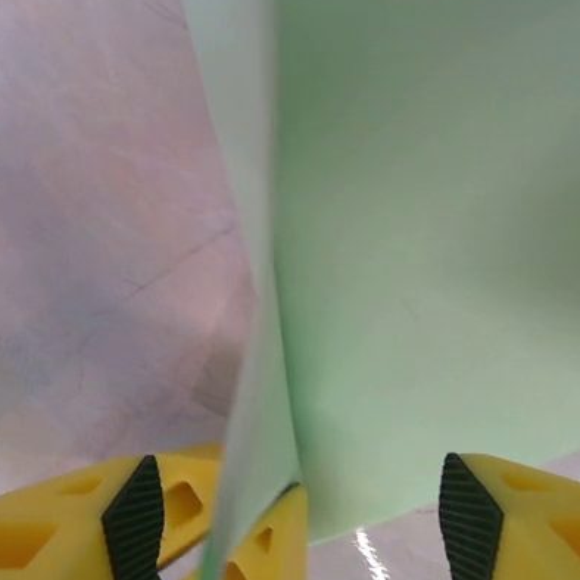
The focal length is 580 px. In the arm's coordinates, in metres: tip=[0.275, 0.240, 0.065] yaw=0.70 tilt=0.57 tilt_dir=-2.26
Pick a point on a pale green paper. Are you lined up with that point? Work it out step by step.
Pale green paper: at (485, 68)
Where the gripper would land: (427, 310)
Error right in the picture ≈ 0.005 m
Error up in the picture ≈ 0.054 m
Picture right, in the arm's axes = (cos(yaw), sin(yaw)) = (cos(0.70), sin(0.70)) = (0.765, 0.644)
Picture up, in the arm's axes = (-sin(yaw), cos(yaw)) = (-0.644, 0.765)
Move = error right × picture right + error up × picture up = 0.005 × (0.765, 0.644) + 0.054 × (-0.644, 0.765) = (-0.031, 0.045) m
Target = tip + move = (0.275, 0.240) + (-0.031, 0.045) = (0.244, 0.285) m
Distance to move = √((-0.031)² + 0.045²) = 0.055 m
Lined up (within 0.02 m)? 0.055 ≥ 0.02, so no
